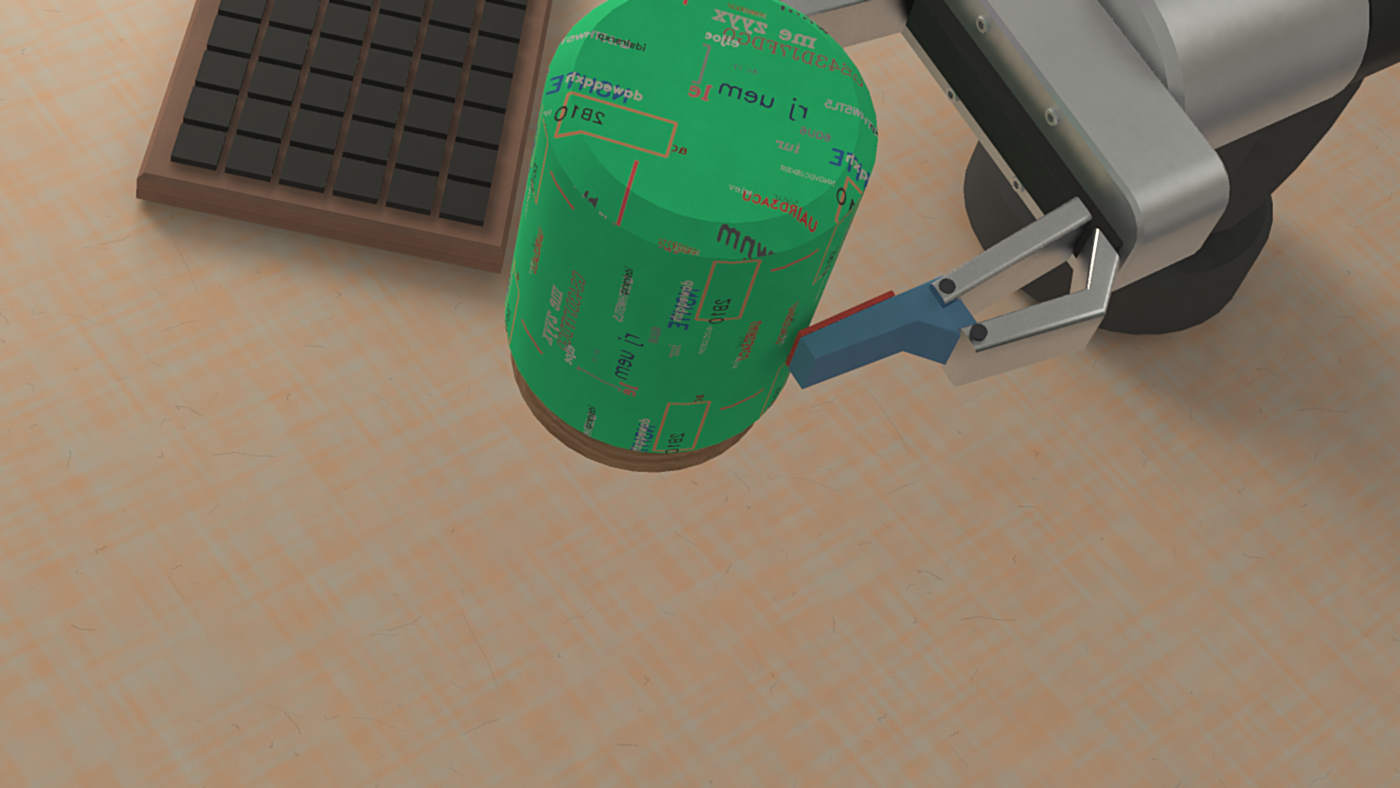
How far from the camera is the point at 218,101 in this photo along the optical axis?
0.82 m

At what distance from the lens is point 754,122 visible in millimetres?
544

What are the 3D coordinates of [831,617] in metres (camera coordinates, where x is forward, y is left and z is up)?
(0.763, -0.044, -0.074)

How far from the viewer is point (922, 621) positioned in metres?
0.77

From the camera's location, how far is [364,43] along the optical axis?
2.812 feet

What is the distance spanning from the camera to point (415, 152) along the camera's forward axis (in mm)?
825

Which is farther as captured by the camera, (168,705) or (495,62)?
(495,62)

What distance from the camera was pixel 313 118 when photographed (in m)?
0.82

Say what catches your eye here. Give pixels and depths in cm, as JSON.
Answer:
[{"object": "jar", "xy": [681, 222], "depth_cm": 52.9}]

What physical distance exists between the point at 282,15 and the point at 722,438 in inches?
12.69

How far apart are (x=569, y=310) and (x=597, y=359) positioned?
0.054ft

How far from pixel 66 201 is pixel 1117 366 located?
38.6 cm

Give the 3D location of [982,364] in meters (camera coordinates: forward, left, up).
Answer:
(0.596, -0.073, 0.008)

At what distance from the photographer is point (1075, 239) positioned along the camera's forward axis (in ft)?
2.03

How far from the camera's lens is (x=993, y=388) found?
33.03 inches

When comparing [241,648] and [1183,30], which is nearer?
[1183,30]

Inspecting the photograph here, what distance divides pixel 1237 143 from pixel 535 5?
0.28m

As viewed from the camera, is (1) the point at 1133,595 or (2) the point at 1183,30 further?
(1) the point at 1133,595
